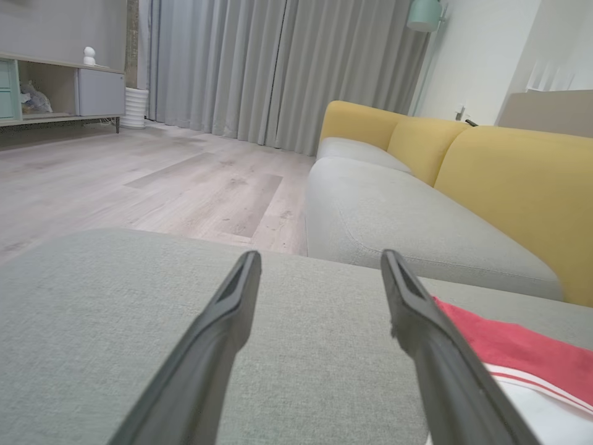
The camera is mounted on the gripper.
is the spot at pixel (x=559, y=17) more distant from the lens than the spot at pixel (x=385, y=128)
(yes/no)
No

please estimate depth for the spot at pixel (x=584, y=18)
Around 4.8 ft

Quick one: depth of the spot at pixel (x=510, y=310)?
Around 1.3 ft

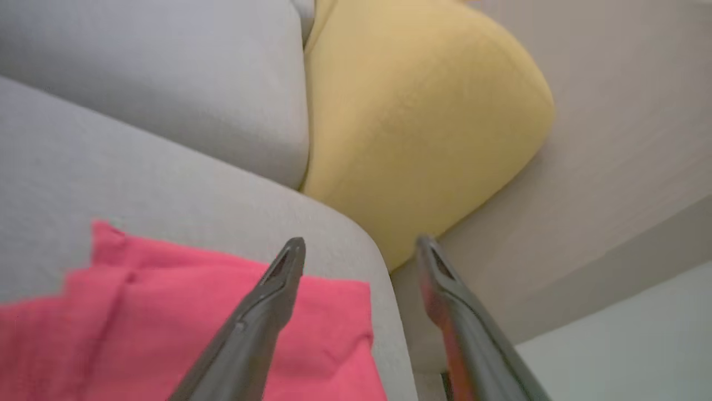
is the spot at pixel (x=214, y=40) more distant from the lens than the spot at pixel (x=176, y=124)
(yes/no)
Yes

please estimate depth for the spot at pixel (x=142, y=228)
Around 0.7 ft

Quick one: depth of the spot at pixel (x=411, y=208)?
Around 1.7 ft

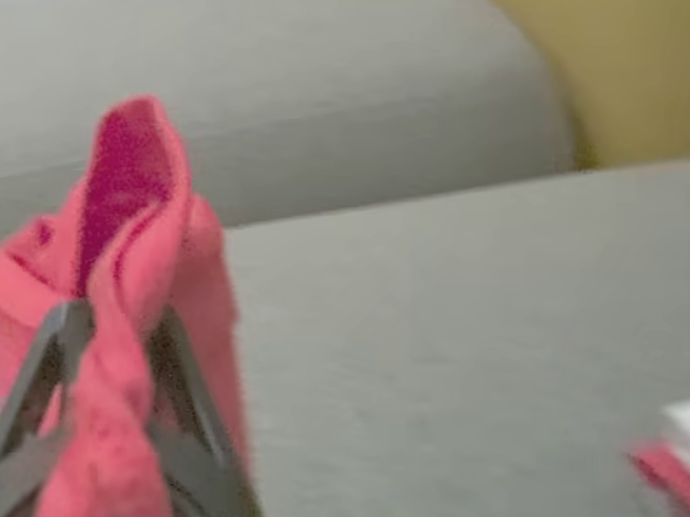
is the spot at pixel (x=312, y=293) more distant from the lens than the spot at pixel (x=368, y=514)
(yes/no)
Yes

please estimate depth for the spot at pixel (x=549, y=390)
Around 1.0 ft

Quick one: depth of the spot at pixel (x=250, y=49)?
Around 1.8 ft

